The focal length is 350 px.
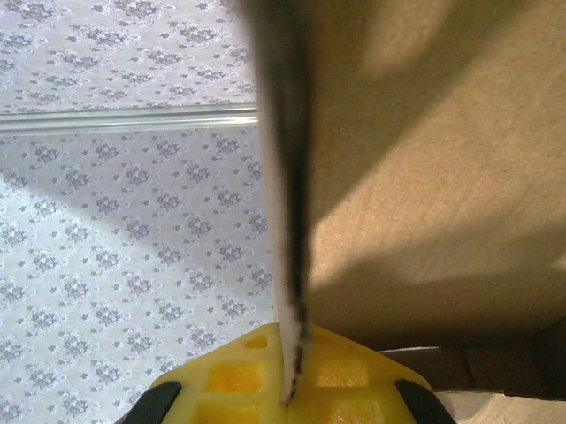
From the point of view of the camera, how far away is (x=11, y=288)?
2.320 ft

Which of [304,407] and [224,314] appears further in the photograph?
[224,314]

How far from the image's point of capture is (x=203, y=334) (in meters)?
0.708

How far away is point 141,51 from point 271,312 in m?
0.529

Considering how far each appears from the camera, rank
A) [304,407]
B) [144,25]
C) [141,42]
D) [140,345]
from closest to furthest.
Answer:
[304,407] → [144,25] → [141,42] → [140,345]

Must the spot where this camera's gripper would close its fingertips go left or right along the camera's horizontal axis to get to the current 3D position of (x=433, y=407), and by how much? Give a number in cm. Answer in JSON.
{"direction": "right", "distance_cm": 2.3}

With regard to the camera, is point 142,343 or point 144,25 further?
point 142,343

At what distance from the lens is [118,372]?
2.282 feet

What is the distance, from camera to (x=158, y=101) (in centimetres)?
69.7

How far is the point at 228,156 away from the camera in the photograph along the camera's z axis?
75.5 cm

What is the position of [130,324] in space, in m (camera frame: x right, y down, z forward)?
(-0.317, 0.232, 0.707)

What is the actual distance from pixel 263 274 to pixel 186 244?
0.175 m

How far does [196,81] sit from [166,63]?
74 millimetres

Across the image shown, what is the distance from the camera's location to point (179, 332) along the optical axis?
0.708 metres

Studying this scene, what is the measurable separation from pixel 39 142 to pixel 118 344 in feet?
1.525

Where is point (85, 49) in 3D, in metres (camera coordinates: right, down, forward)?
(-0.299, -0.244, 0.513)

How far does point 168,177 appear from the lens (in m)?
0.745

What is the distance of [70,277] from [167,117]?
394 mm

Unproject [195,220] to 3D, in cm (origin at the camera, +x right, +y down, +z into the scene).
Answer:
(-18.8, 1.7, 73.6)

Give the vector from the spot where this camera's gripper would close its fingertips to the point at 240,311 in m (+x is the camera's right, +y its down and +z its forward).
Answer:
(-0.092, 0.170, 0.622)

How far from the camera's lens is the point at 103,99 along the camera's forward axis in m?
0.673

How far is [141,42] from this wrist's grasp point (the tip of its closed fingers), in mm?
544

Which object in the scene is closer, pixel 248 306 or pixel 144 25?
pixel 144 25

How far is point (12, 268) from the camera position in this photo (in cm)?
71.2

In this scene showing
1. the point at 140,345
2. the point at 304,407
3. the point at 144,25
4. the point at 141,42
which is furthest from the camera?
the point at 140,345

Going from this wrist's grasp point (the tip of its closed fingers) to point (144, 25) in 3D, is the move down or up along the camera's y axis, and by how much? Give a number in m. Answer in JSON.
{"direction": "up", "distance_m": 0.292}
